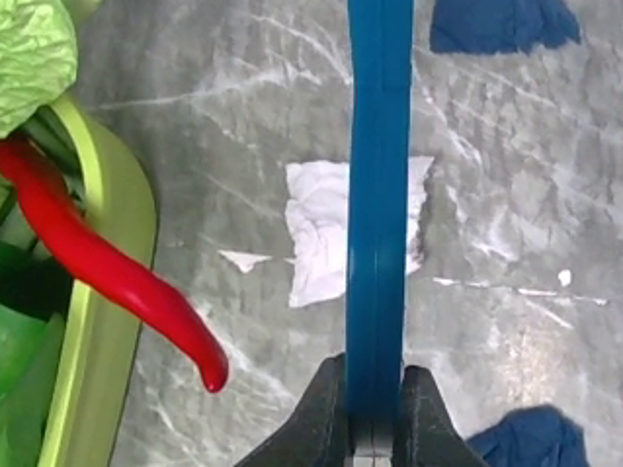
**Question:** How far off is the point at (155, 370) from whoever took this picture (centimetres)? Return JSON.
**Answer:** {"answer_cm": 42.0}

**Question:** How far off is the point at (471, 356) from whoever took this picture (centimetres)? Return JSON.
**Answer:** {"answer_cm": 35.2}

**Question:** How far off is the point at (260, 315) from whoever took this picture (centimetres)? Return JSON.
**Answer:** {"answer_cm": 39.6}

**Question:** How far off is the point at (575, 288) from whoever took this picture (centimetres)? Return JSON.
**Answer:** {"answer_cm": 33.4}

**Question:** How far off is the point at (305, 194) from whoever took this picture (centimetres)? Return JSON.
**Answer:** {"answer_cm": 37.9}

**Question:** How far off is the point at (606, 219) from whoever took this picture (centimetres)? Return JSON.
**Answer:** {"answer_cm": 32.9}

